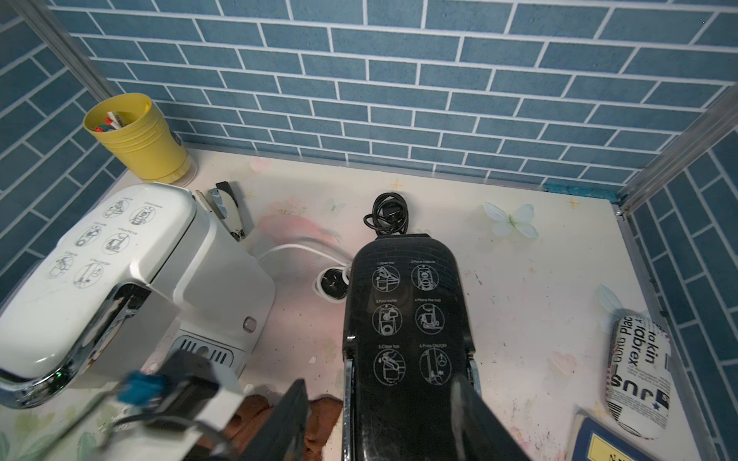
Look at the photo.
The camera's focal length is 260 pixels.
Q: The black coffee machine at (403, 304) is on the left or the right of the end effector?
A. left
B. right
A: B.
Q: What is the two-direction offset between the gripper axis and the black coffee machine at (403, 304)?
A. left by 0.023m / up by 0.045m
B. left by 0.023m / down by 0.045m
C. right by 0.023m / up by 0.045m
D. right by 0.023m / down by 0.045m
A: D.
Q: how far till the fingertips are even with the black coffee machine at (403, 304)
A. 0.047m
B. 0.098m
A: B.
